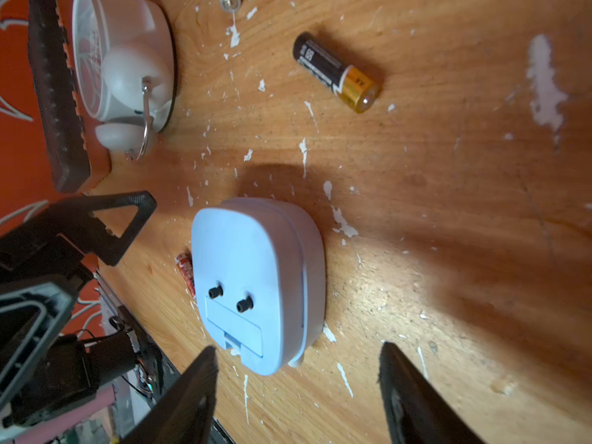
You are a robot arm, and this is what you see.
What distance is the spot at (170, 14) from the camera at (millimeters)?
Roughly 224 mm.
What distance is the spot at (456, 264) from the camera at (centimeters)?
Roughly 10.3 cm.
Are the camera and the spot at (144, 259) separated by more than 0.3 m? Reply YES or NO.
YES.
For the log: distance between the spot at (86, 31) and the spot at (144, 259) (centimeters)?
Roughly 26.0 cm.
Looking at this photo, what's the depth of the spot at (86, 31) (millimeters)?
Roughly 243 mm.
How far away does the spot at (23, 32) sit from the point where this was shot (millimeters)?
Roughly 497 mm.
